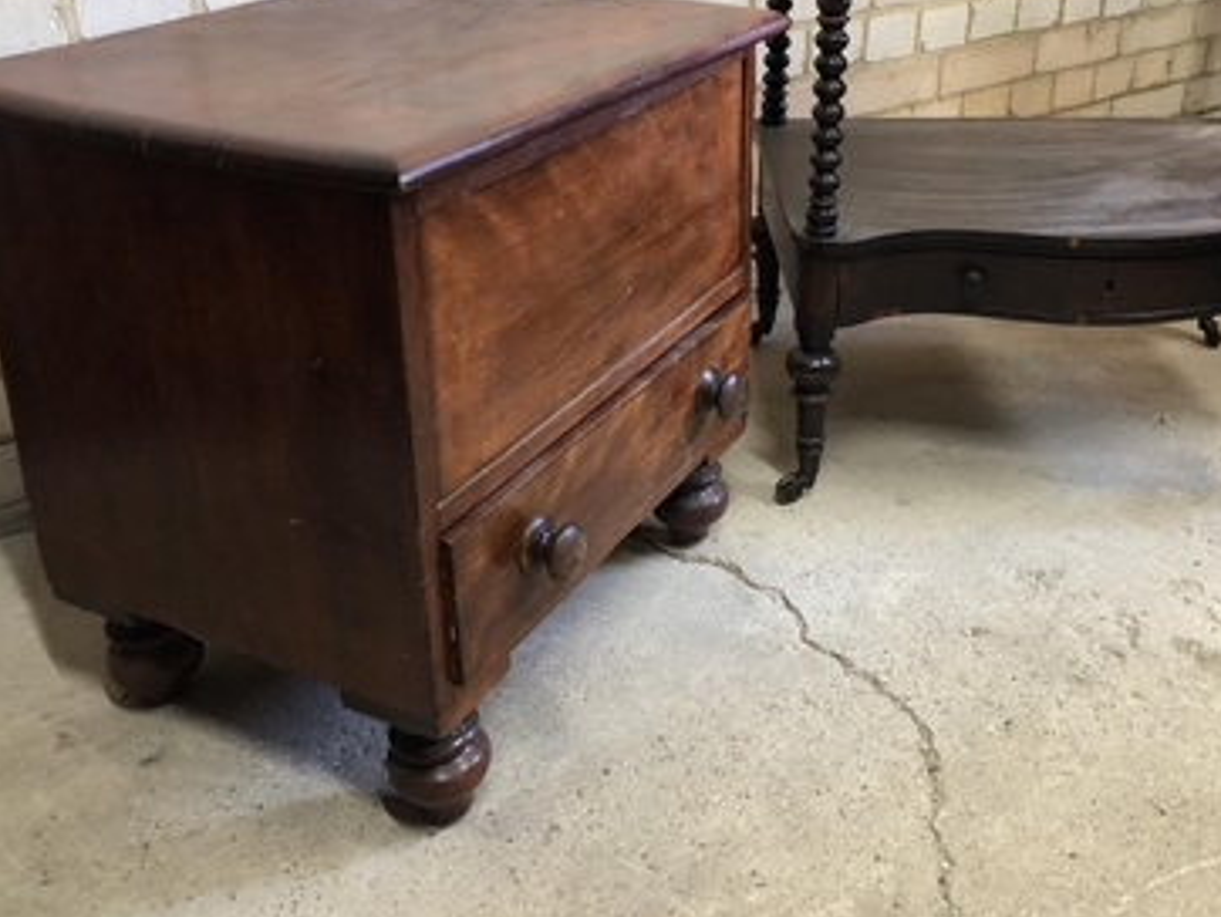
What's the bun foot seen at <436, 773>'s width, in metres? My estimate is 0.08 metres.
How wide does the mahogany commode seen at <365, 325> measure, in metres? 0.58 metres, roughly.
